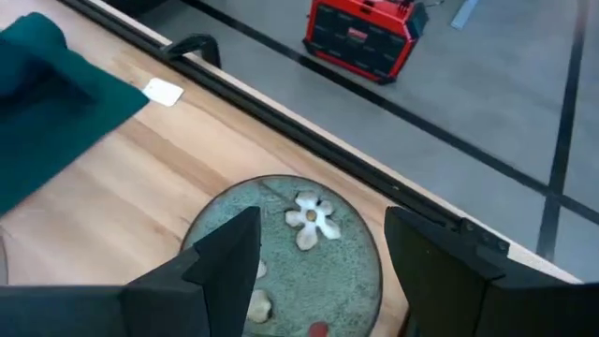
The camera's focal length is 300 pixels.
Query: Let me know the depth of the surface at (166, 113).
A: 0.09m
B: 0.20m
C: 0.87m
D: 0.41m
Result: D: 0.41m
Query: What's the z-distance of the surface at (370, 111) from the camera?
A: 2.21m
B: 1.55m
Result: B: 1.55m
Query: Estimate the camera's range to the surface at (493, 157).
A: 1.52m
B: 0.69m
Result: A: 1.52m
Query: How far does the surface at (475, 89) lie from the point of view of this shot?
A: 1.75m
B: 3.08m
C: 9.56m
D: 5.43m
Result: A: 1.75m
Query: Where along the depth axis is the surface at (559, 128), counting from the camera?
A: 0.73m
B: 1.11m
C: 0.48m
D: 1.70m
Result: D: 1.70m
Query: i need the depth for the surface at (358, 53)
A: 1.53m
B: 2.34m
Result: A: 1.53m
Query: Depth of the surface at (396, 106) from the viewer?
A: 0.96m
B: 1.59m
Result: B: 1.59m
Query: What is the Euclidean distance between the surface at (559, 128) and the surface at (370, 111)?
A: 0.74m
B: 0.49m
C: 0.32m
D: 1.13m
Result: D: 1.13m
